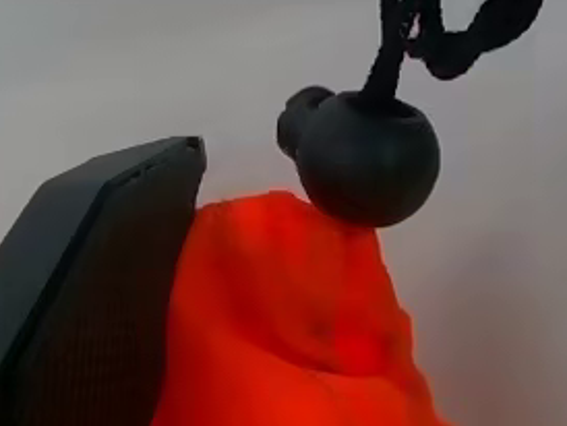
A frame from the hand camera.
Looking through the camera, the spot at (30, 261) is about 7.1 cm away.
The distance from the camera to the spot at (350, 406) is 9.9 cm.
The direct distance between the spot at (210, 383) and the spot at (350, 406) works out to 1.7 cm.
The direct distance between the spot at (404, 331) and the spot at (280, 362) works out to 2.3 cm.
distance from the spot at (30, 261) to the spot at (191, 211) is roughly 3.7 cm
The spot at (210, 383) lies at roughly 9.6 cm from the camera.
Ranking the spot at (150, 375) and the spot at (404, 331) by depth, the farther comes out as the spot at (404, 331).
